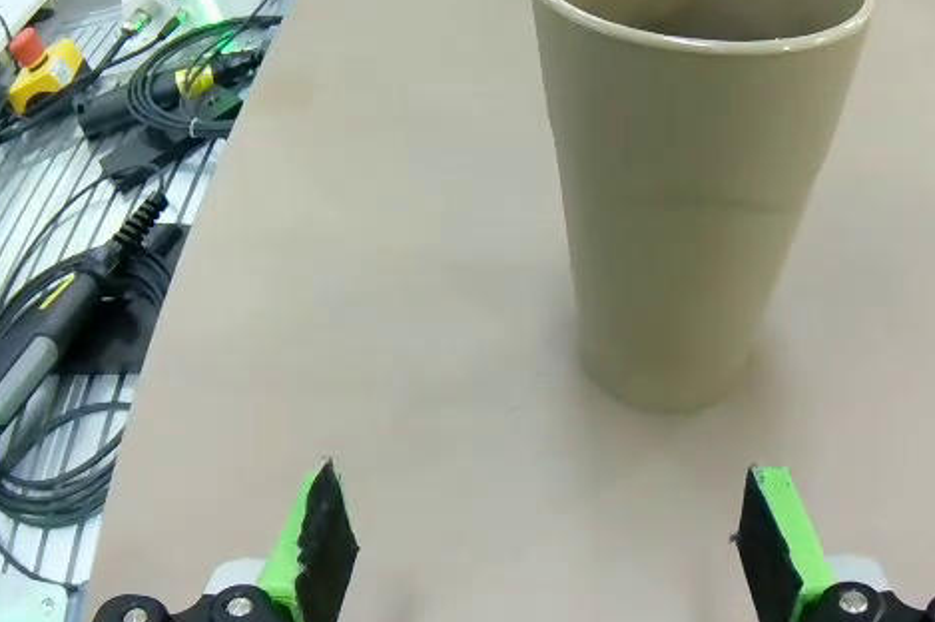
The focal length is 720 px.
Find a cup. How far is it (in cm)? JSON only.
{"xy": [728, 94], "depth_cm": 14.5}
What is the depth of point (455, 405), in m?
0.27
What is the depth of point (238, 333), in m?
0.30
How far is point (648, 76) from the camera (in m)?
0.15
